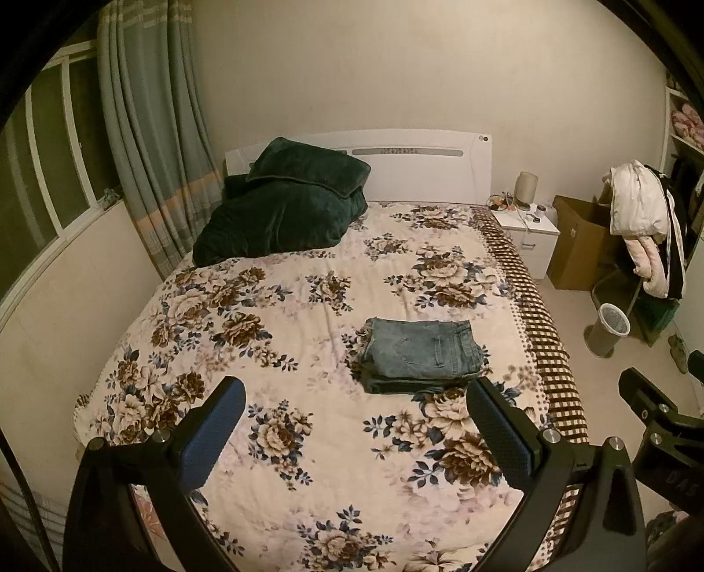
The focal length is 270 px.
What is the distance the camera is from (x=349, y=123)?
144.5 cm

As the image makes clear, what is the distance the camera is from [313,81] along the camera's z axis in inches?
49.82

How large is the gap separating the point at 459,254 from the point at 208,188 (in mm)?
1706

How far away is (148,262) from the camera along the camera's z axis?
1271 millimetres

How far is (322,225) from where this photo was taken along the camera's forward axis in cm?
124.0

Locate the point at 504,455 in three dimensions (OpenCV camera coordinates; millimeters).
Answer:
(58, 61, 79)

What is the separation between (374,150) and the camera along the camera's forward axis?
4.960 feet

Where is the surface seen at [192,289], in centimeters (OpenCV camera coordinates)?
(-74.9, -3.8, 109.8)

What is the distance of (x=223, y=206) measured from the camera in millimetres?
1369

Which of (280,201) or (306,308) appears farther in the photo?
(280,201)

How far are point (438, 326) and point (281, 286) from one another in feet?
2.063

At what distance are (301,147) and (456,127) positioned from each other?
0.975 meters

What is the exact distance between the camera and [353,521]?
1.445 feet

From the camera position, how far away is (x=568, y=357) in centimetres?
68.7

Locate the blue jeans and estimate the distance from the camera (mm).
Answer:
[420,354], 690 mm

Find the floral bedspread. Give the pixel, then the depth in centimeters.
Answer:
(286, 343), 83.7 centimeters

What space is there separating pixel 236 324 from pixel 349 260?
542 millimetres

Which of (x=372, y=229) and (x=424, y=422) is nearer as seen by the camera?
(x=424, y=422)

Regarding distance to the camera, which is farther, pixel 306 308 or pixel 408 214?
pixel 408 214
